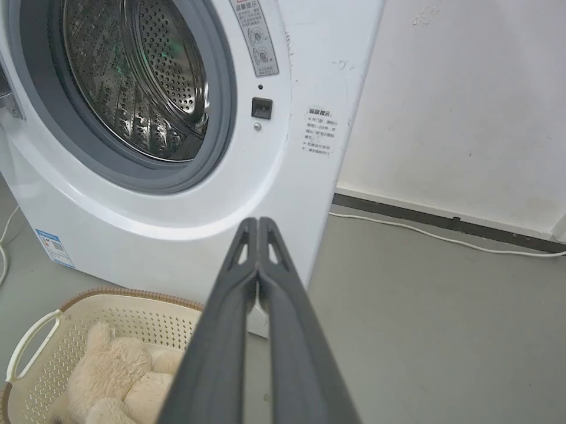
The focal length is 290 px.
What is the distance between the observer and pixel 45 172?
45.8cm

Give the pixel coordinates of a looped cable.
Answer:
[4,277]

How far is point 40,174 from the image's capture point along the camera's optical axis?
1.492 ft

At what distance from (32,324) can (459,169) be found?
1109 mm

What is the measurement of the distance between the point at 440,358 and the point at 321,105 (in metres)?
0.609

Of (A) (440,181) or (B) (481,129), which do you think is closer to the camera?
(B) (481,129)

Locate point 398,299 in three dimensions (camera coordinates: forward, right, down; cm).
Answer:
(73.6, 27.7, 21.2)

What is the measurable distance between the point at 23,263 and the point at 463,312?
1.099 m

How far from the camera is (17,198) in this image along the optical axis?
1.714 ft

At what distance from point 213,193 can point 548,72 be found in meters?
0.771

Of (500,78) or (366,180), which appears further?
(366,180)

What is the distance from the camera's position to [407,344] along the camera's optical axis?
0.645 m

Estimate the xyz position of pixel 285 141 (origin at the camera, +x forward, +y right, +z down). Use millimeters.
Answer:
(316, 2, -77)

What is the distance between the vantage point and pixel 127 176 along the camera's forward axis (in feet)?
1.429

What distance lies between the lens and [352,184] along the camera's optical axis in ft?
3.059

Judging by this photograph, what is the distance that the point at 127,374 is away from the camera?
1.361 feet

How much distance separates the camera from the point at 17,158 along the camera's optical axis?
1.462ft

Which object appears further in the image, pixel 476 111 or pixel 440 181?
pixel 440 181
